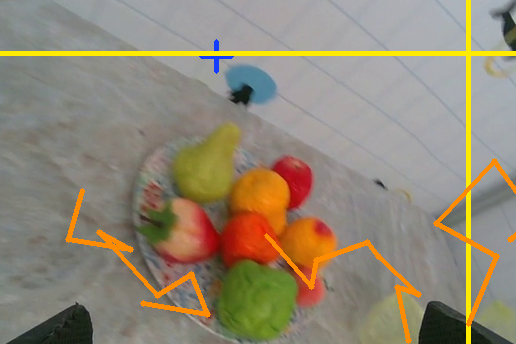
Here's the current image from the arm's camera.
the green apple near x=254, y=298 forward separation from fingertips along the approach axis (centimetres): 15.9
